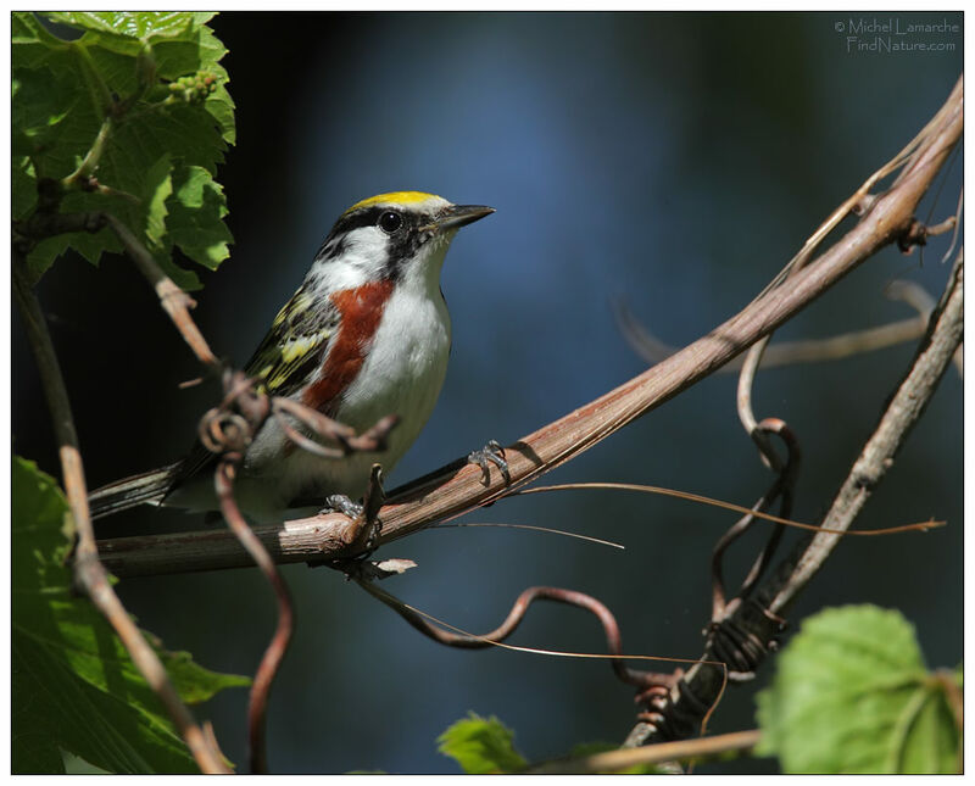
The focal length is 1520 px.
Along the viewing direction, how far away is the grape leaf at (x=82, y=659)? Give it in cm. 37.6cm.
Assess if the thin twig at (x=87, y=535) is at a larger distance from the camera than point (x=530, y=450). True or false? False.
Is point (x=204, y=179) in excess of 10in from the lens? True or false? True.
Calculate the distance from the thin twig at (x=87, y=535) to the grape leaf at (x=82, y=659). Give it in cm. 4.2cm.
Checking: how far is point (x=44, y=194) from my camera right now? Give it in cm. 40.0cm.
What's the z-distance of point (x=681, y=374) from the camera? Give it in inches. 16.0in.
